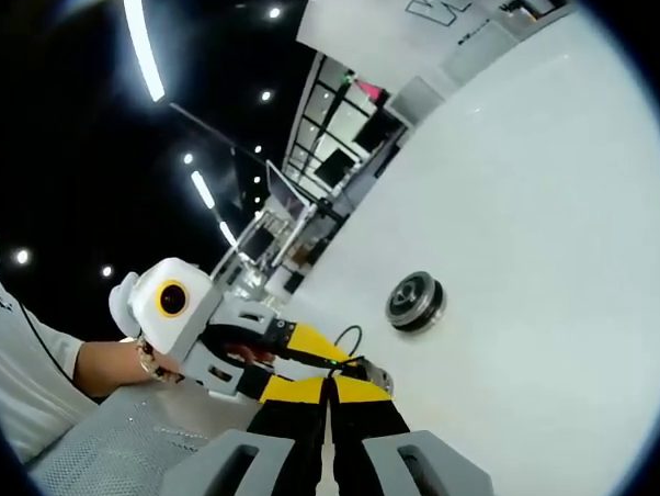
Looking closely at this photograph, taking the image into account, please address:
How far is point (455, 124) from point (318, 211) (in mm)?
618

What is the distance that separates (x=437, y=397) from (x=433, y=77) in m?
2.223

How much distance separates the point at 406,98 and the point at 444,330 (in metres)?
1.830

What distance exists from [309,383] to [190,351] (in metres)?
0.122

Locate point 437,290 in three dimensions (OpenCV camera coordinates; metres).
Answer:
(0.069, 0.026, 0.136)

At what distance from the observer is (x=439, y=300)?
0.133 meters

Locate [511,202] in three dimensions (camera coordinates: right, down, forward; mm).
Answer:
(136, -37, 132)

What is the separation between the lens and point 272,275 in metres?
3.911

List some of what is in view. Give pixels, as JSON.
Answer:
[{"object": "thin black rubber ring", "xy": [348, 336]}]

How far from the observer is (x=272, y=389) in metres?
0.119

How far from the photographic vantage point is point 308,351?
0.136m

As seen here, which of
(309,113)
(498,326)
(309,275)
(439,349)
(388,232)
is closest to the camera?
(498,326)

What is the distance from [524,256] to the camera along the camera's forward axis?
0.319 ft

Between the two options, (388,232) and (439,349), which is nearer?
(439,349)

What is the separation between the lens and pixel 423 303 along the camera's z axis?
12.9 cm

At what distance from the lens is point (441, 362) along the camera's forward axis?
105 mm

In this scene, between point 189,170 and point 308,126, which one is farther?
point 308,126

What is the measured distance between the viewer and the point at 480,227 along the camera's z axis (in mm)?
152
